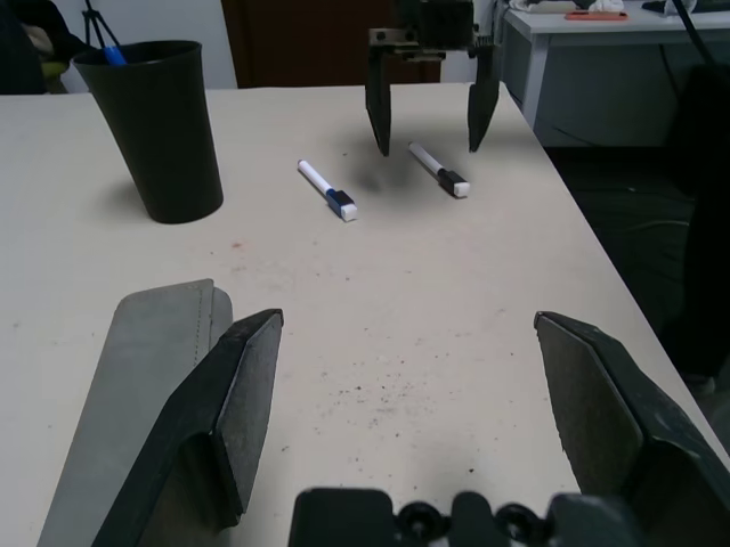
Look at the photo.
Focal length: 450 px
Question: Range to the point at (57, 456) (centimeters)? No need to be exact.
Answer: about 19 centimeters

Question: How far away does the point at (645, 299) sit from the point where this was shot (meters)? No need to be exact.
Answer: about 1.36 meters

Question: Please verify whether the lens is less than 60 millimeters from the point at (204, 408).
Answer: nope

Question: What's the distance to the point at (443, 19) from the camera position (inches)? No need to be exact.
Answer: about 10 inches

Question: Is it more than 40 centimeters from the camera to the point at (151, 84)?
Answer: nope

